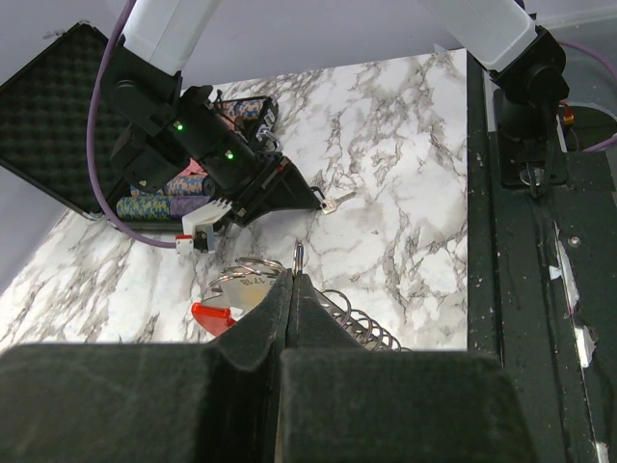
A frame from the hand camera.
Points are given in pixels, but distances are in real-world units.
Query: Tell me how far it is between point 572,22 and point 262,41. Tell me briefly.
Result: The distance of point 572,22 from point 262,41 is about 56.1 centimetres.
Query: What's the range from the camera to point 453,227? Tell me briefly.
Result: In camera coordinates, point 453,227 has a depth of 44.7 centimetres.
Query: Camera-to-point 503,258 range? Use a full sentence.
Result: Seen from the camera, point 503,258 lies at a depth of 40.7 centimetres.
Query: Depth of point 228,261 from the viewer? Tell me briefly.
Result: The camera is separated from point 228,261 by 51.5 centimetres.
